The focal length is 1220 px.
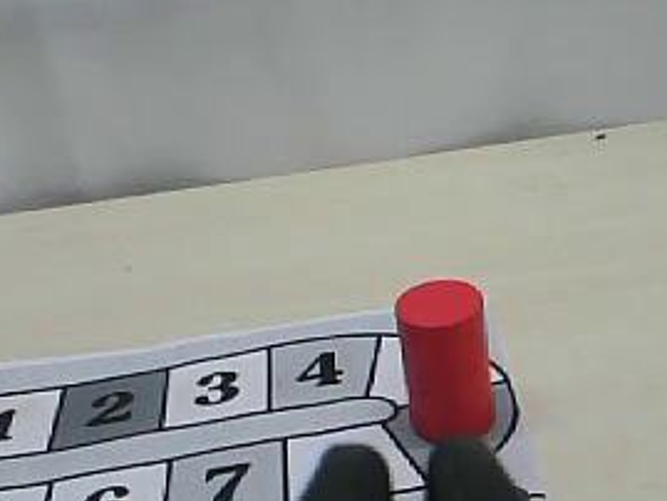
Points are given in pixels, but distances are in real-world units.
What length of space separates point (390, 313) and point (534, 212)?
11.8cm

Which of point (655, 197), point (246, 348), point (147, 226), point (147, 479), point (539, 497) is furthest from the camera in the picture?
point (147, 226)

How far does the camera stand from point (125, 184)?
729 mm

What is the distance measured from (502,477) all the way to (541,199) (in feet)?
1.792

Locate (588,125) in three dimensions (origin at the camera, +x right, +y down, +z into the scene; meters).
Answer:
(0.151, -0.074, 0.718)

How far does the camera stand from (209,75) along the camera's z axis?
69.6 centimetres

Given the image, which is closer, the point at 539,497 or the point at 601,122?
the point at 539,497

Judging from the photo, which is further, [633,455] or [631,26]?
[631,26]

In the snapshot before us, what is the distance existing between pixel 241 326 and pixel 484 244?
130 millimetres

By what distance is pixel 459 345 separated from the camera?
1.462ft

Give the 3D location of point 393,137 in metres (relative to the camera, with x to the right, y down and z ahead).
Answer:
(0.035, -0.066, 0.716)

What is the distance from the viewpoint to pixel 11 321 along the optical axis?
610mm

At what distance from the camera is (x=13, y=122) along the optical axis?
70.9 cm

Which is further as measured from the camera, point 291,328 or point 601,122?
point 601,122

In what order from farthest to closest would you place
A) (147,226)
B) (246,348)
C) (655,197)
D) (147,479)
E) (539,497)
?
(147,226)
(655,197)
(246,348)
(147,479)
(539,497)

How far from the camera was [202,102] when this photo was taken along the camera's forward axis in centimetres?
70.4

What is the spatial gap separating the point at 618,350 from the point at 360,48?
0.850 feet

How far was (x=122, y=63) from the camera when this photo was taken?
0.692 meters

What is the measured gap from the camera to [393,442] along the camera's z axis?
0.475 metres

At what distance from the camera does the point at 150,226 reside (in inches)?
26.86

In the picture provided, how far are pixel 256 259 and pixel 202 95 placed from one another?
122 mm

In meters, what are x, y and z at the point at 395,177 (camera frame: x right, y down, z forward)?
(0.035, -0.042, 0.695)

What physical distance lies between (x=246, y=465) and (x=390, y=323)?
108 millimetres
